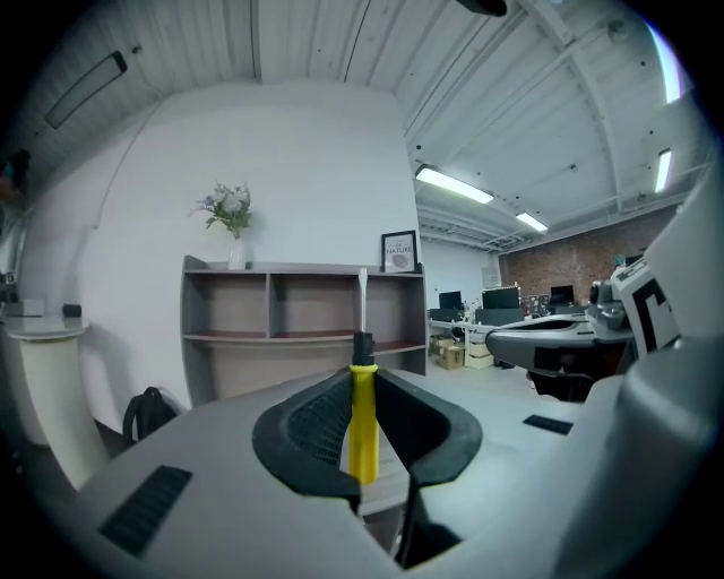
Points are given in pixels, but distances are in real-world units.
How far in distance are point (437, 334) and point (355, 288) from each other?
387.5 centimetres

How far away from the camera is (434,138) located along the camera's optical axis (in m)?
1.465

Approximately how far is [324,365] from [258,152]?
1068 millimetres

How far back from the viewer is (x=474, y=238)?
407.6cm

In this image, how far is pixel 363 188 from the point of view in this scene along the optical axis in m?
0.782

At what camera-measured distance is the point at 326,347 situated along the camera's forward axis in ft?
2.190

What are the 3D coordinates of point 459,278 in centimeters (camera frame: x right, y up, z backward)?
(269.8, 22.9, -426.9)

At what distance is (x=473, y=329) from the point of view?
8.494 ft

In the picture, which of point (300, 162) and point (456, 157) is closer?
point (300, 162)

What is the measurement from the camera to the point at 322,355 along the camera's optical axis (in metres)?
0.662

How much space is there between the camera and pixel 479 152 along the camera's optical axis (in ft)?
5.030

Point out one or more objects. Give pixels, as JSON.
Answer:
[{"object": "black backpack", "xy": [148, 416]}, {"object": "screwdriver", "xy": [363, 421]}]

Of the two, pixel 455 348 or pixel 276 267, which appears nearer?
pixel 276 267

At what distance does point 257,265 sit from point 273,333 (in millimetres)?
281

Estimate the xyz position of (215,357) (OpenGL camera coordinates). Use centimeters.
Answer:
(-58.5, -28.6, -53.7)

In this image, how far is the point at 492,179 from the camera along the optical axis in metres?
1.962

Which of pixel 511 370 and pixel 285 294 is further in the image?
pixel 511 370

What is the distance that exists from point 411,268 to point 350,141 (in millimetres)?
796
